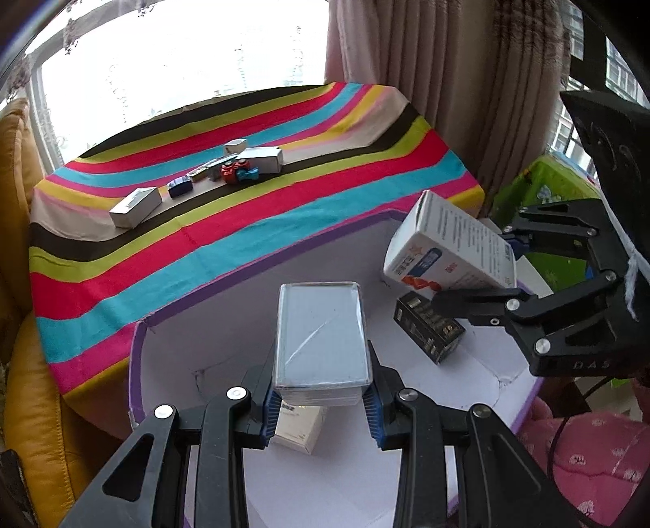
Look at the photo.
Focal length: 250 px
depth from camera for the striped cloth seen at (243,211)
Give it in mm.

I'd say 315 millimeters.

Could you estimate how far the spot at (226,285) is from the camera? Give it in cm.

Estimated at 18.6 centimeters.

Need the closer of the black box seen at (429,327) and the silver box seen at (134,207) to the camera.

Should be the black box.

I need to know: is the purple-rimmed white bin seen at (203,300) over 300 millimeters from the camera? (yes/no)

No.

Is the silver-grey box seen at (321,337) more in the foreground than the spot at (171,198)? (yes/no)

Yes.

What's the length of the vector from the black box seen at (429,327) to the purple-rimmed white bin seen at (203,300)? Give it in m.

0.209 meters

